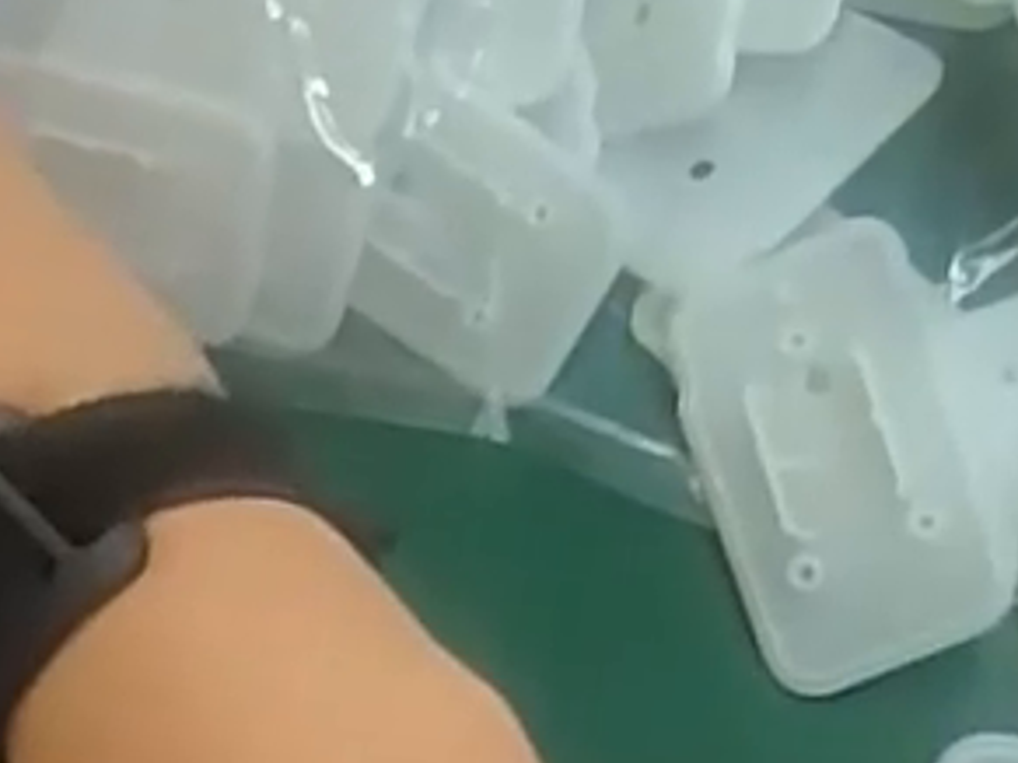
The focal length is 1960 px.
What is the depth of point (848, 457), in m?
0.30
